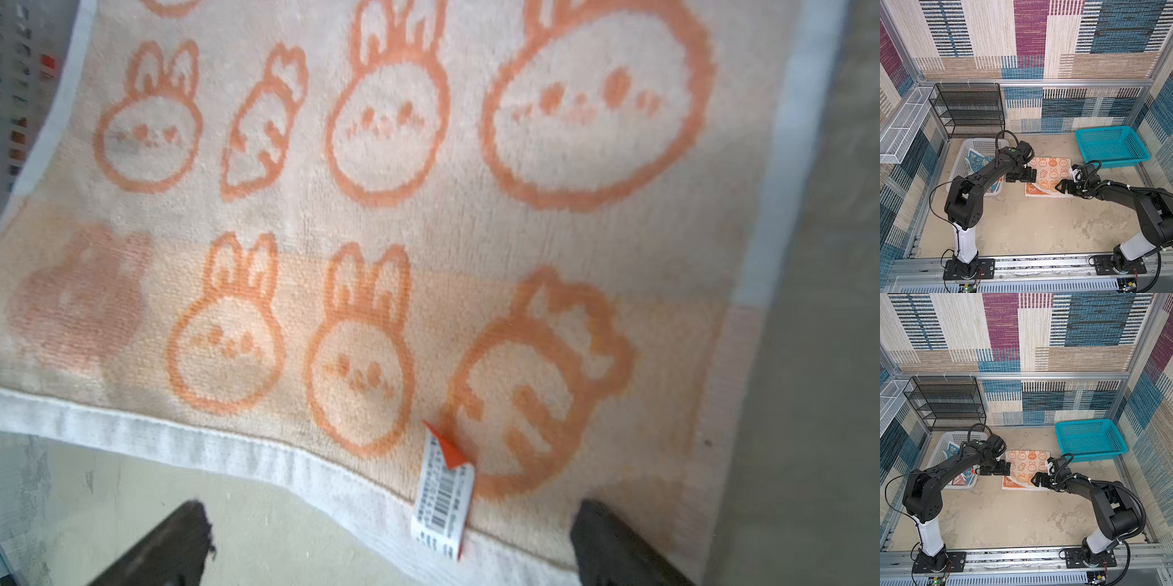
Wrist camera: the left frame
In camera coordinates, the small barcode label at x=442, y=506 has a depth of 0.118 m.
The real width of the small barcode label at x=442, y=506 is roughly 0.017 m.
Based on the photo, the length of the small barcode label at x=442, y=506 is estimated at 0.034 m.
